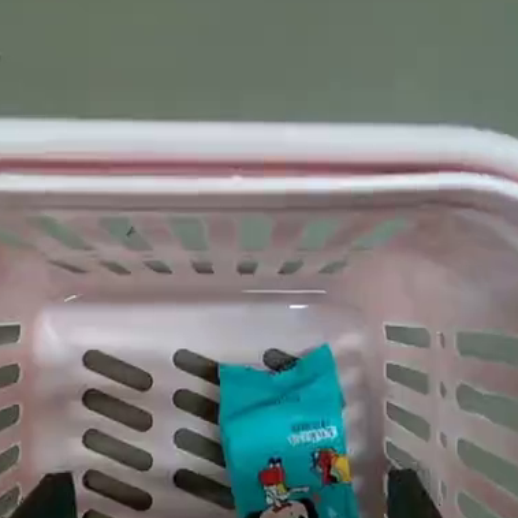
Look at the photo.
side-to-side offset of the teal packet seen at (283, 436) from fingertips
1.6 centimeters to the right
How far past the fingertips, in the pointing direction, is the teal packet?
~5.8 centimeters
